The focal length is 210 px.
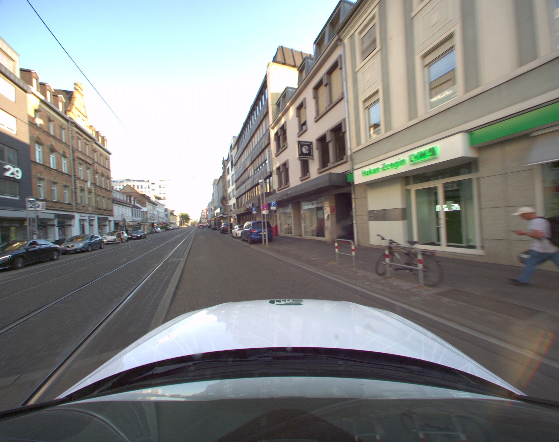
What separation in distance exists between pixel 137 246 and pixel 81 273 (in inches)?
455

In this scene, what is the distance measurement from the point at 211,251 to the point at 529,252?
40.4 ft

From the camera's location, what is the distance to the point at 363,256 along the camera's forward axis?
786cm

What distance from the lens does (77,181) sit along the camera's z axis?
2934 centimetres

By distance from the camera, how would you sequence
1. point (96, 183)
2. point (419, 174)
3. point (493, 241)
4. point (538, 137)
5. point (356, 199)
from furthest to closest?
point (96, 183) > point (356, 199) > point (419, 174) > point (493, 241) > point (538, 137)

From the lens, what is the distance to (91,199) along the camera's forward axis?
32.8 meters

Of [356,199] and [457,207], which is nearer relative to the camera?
[457,207]

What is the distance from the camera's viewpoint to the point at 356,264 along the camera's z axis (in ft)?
21.9

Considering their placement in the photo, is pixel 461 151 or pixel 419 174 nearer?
pixel 461 151

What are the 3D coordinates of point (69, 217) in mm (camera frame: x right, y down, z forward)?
(-27506, -301, 26953)

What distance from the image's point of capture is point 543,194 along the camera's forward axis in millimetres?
5304

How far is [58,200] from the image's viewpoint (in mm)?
25258

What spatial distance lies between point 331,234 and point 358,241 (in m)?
2.43

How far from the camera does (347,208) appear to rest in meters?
13.6

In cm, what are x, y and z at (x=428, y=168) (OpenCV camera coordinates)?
(513, -178, 738)

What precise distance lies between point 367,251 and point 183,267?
7.34 m

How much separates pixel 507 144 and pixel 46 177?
3720cm

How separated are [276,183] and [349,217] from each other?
32.4 feet

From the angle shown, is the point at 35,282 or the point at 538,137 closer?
the point at 538,137

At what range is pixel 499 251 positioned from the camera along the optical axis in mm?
5735

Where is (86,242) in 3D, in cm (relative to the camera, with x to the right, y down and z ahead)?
(-1570, 181, 1668)

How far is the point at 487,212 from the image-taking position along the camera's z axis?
5944 millimetres

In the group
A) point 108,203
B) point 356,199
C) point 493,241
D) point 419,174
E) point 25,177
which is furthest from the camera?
point 108,203
